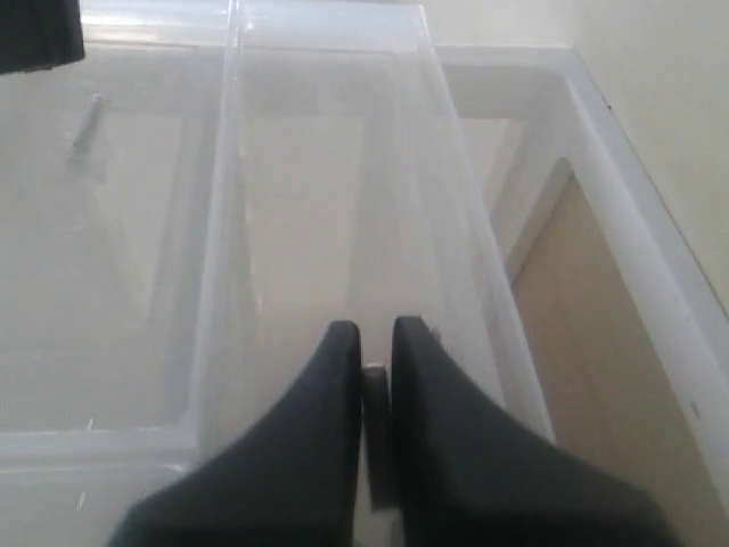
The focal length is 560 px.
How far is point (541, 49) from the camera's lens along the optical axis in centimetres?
25.3

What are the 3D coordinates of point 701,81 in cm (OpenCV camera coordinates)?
(10.5, -5.2, 17.6)

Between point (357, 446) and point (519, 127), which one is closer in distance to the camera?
point (357, 446)

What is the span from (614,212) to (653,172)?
1.9 centimetres

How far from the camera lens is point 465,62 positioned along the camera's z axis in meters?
0.242

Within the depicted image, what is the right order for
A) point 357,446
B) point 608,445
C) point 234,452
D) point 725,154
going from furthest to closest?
point 608,445
point 725,154
point 357,446
point 234,452

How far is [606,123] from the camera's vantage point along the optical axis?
22.1 cm

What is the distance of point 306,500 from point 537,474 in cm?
2.5

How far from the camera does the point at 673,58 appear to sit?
0.616 ft

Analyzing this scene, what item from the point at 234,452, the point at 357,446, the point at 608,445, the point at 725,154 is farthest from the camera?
the point at 608,445

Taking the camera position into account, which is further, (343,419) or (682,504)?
(682,504)

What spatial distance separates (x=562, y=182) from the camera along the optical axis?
0.253 metres

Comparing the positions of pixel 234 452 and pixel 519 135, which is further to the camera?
pixel 519 135

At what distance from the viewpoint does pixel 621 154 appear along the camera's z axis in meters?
0.211

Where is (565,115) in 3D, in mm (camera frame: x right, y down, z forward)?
(87, -57, 242)

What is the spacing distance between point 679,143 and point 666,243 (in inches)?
1.31

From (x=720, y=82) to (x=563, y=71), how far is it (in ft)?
0.275

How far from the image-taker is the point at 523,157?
0.895ft

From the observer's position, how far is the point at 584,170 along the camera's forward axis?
23.0 centimetres

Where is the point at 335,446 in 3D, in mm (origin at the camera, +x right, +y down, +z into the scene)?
(-4, 27, 77)

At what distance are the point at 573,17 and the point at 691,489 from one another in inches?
7.57

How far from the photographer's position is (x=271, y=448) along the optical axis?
0.073 meters

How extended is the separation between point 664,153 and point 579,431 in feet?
0.424
